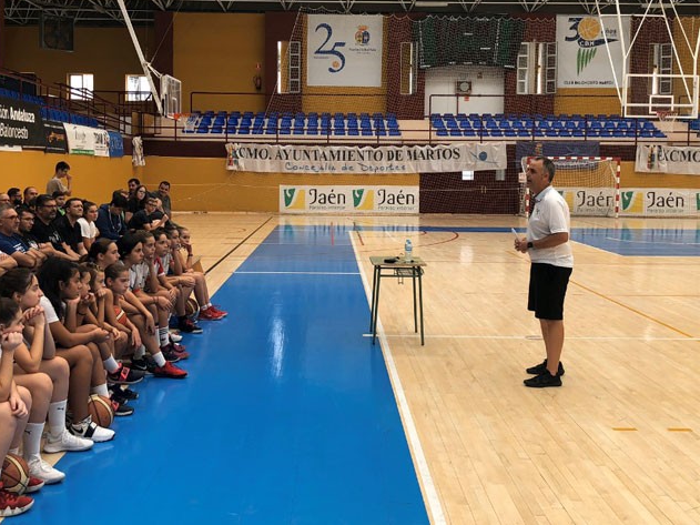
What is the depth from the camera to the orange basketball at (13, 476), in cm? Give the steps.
Edge pixels: (15, 454), (15, 493)
True size across the view ≈ 20.0 cm
Apparent size = 493 − 454 = 39 px
Focal length ≈ 840 px
Depth = focal length × true size ÷ apparent size = 840 × 20.0 ÷ 39 = 430.8 cm
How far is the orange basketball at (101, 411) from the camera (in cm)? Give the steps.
Edge pixels: (101, 396), (101, 426)
True size across the view ≈ 20.0 cm
Apparent size = 426 − 396 = 30 px
Depth = focal length × true size ÷ apparent size = 840 × 20.0 ÷ 30 = 560.0 cm
